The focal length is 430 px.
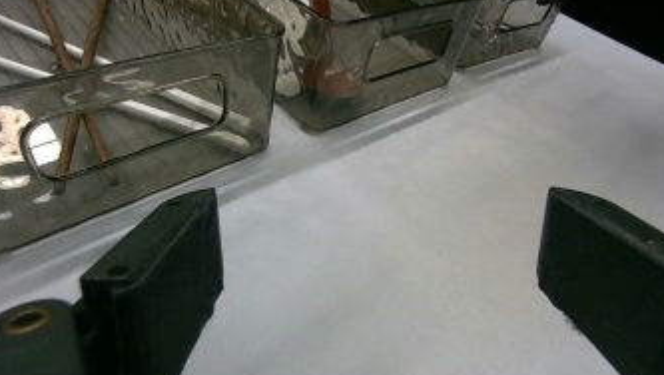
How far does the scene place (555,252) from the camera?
0.089 m

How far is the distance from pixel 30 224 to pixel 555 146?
1.085 feet

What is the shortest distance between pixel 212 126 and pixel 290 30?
77 mm

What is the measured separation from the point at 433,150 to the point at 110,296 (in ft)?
0.828

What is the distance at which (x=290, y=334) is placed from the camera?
0.183 metres

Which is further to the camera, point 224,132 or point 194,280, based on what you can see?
point 224,132

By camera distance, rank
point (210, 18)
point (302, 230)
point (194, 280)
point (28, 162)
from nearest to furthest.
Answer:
point (194, 280), point (28, 162), point (302, 230), point (210, 18)

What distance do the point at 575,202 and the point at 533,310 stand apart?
0.499ft

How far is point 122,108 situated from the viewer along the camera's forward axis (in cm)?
25.6

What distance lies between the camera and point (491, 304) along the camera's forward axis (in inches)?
8.34

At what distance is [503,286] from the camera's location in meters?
0.221

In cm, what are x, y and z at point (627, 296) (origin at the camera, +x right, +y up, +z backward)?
(5.1, -1.9, -7.2)

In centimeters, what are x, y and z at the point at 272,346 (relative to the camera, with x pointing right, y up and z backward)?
(-2.4, -6.5, -17.8)

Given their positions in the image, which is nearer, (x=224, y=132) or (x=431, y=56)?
(x=224, y=132)

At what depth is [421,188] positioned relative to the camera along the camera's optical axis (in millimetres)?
262

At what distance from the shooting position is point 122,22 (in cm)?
33.1

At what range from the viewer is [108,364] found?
6.7 cm

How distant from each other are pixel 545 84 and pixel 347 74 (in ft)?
0.777

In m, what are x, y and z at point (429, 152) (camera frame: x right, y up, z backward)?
(0.066, 0.024, -0.289)

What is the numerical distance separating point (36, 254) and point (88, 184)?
0.036 metres

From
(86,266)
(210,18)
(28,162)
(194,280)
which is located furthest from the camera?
(210,18)

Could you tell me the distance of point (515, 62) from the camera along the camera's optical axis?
0.414m
